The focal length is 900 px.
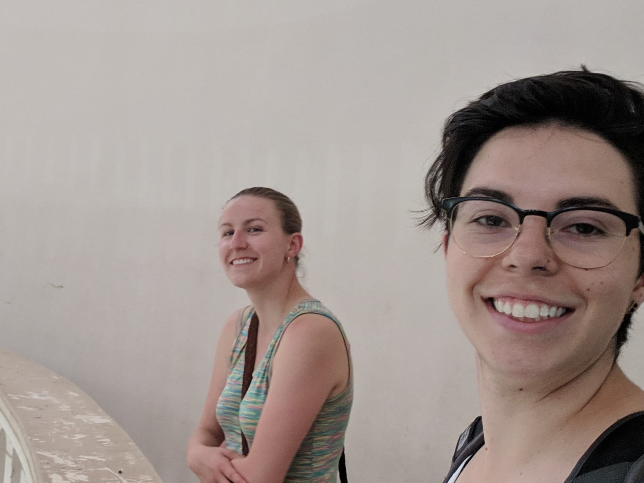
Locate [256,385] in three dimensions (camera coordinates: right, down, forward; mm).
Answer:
(-182, 399, 2450)

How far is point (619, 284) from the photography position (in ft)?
3.56

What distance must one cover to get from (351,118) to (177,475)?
8.76 feet

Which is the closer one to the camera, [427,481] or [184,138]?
[427,481]

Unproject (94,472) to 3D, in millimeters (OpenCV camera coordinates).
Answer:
(-634, 647, 2418)

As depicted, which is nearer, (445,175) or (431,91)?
(445,175)

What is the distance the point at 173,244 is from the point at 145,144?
743 mm

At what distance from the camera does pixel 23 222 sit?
697 centimetres

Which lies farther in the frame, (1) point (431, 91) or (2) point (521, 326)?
(1) point (431, 91)

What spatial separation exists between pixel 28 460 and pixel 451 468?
160 cm

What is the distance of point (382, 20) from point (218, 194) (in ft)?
4.97

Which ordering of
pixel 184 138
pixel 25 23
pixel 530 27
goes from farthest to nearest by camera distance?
1. pixel 25 23
2. pixel 184 138
3. pixel 530 27

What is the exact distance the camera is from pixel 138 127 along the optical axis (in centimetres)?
606

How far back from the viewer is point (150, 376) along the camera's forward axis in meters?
5.91

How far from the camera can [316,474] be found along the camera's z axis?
235 centimetres

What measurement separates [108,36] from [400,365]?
3.52 metres

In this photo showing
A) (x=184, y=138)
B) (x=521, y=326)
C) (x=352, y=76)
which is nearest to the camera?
(x=521, y=326)

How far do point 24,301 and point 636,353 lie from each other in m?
5.06

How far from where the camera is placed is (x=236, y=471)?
226 cm

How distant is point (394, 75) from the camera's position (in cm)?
440

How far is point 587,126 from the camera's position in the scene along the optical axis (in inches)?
43.4

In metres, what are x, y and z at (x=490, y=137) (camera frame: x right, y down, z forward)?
(0.21, -0.13, 1.18)

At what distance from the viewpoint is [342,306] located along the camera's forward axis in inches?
179
